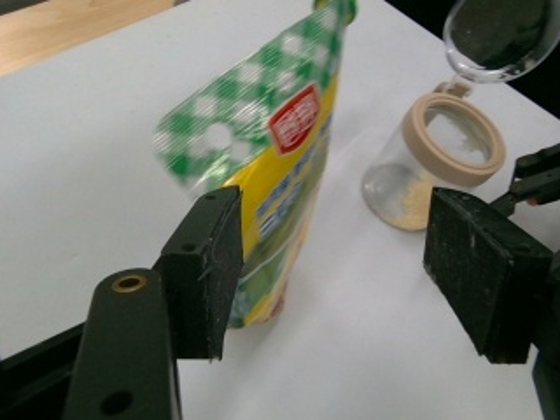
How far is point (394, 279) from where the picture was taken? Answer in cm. roughly 30.6cm
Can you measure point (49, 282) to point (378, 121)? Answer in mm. roughly 326mm
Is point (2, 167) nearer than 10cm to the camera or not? nope
